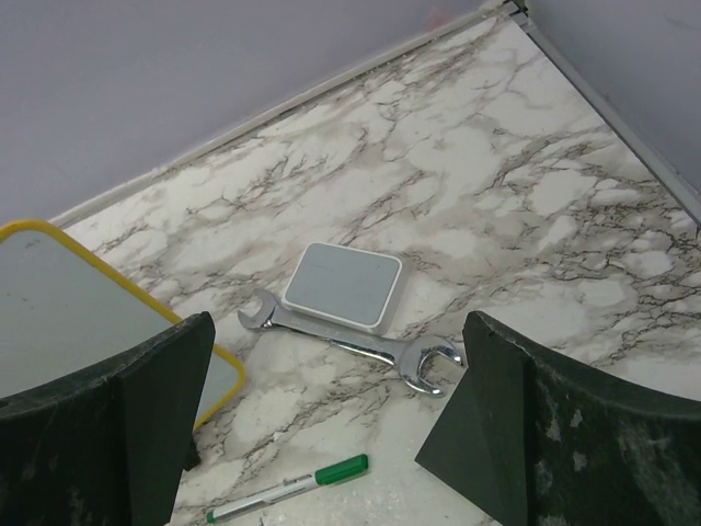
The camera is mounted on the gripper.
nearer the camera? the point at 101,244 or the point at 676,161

The point at 676,161, I think.

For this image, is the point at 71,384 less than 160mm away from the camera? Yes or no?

yes

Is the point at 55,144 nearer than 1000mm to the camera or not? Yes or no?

yes

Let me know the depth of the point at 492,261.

Around 371mm.

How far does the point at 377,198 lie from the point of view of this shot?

Somewhere near 449mm.

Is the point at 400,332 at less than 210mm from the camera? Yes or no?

no

